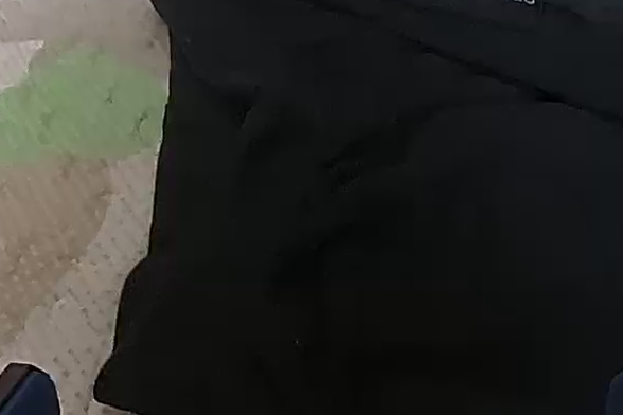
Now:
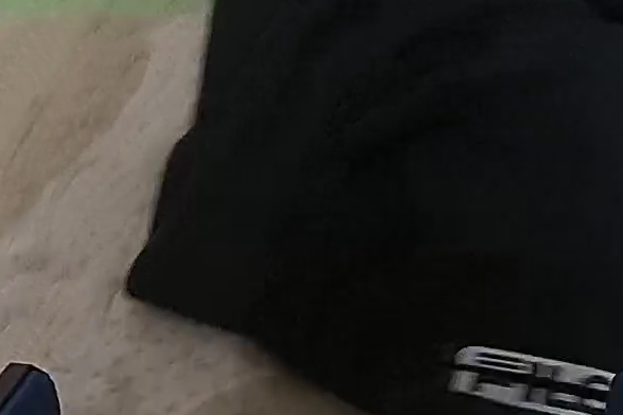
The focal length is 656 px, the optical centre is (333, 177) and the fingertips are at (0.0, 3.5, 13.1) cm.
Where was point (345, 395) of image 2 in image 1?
out of view
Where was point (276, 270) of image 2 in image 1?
[211, 373]
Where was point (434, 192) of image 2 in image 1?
[348, 292]
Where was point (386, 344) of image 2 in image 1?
out of view
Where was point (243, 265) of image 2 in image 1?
[192, 367]
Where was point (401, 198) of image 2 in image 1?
[317, 301]
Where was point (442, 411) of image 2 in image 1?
out of view
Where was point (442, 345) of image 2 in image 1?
out of view
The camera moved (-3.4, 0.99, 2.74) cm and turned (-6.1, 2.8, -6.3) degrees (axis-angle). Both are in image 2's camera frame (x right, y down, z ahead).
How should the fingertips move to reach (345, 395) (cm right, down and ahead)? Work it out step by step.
Match in image 1: out of view, so can't triangulate
Depth ≈ 14.0 cm
Right of the camera ≈ 0.3 cm
Down from the camera ≈ 4.8 cm
From the fingertips = (right, down, depth) − fingertips = (0.3, 4.8, 14.0) − (0.0, 3.5, 13.1) = (0.3, 1.3, 0.9) cm
Between the fingers? maybe
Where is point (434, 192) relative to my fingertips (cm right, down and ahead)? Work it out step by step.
Match in image 1: (348, 292)
Lens distortion: small
Without the rotation = (348, 292) rotated by (6.1, -2.8, 6.3) degrees = (307, 220)
Parallax in x = 307 − 434 = -127 px
Pixels from centre = 307 − 333 = -26 px
Depth = (focal length × move right − pixels from centre × move ahead) / parallax = (656 × (-3.4) − (-26) × 2.74) / (-127) = (-2230.4 − (-71.24)) / (-127) = -2159.16 / (-127) = 17.0 cm
Right of the camera = (x − centre x) × depth / focal length = (434 − 333) × 17.0 / 656 = 2.6 cm
Down from the camera = (y − centre y) × depth / focal length = (192 − 177) × 17.0 / 656 = 0.4 cm
From the fingertips = (right, down, depth) − fingertips = (2.6, 0.4, 17.0) − (0.0, 3.5, 13.1) = (2.6, -3.1, 3.9) cm
Between the fingers? no
